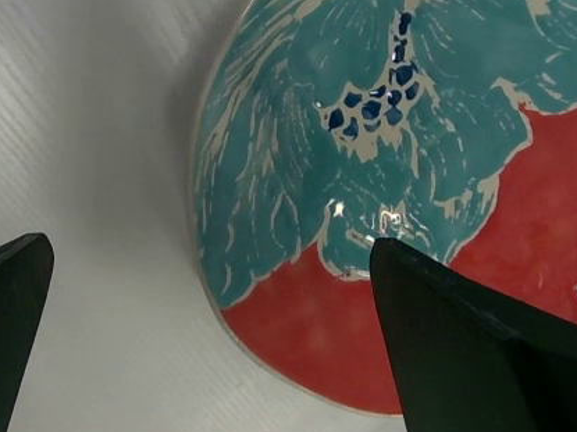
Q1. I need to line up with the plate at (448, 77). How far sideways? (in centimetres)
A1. 8.4 to the right

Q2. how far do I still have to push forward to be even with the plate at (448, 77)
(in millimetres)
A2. 72

